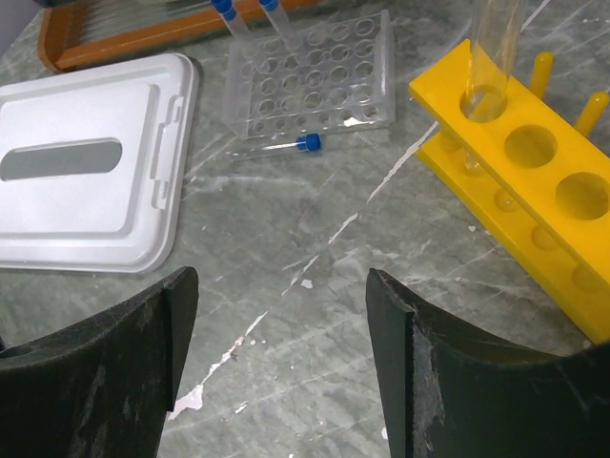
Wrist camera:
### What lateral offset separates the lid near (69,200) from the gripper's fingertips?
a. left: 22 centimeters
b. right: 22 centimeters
a.

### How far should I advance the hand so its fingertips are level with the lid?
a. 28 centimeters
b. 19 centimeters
b.

